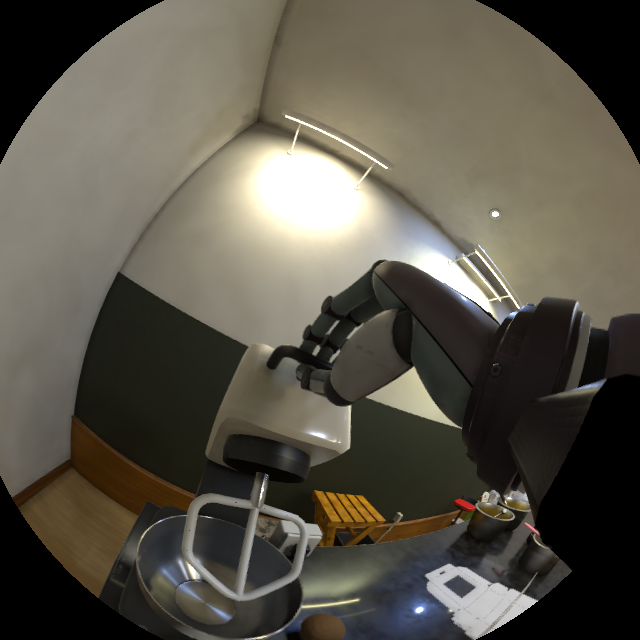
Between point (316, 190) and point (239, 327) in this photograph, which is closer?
point (239, 327)

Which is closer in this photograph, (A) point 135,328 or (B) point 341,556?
(B) point 341,556

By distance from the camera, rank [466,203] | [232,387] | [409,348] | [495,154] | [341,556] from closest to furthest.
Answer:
[409,348], [232,387], [341,556], [495,154], [466,203]

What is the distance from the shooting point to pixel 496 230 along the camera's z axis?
108.5cm

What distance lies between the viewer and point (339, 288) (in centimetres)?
104.5

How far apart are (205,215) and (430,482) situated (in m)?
2.21

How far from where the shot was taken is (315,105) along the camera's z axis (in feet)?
2.73

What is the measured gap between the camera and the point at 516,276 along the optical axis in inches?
51.32

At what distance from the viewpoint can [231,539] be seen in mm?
186

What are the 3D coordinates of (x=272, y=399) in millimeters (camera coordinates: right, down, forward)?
(-39, 65, 164)

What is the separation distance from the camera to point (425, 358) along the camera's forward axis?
0.216ft

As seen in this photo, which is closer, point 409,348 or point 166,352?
point 409,348

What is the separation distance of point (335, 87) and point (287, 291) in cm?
121.4

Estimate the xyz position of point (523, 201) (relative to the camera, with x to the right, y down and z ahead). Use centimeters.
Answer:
(126.9, -73.9, 75.2)

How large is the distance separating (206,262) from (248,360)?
0.87m

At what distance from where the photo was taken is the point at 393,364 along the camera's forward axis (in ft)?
0.27

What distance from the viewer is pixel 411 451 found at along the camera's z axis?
42.32 inches

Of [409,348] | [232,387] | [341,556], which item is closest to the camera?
[409,348]

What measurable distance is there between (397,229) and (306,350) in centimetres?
130.9

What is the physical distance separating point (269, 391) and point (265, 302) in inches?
31.35

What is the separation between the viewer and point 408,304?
83 millimetres

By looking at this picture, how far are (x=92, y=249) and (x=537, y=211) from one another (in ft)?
7.69

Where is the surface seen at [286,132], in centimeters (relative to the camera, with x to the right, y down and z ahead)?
(-23.3, -130.5, 107.9)
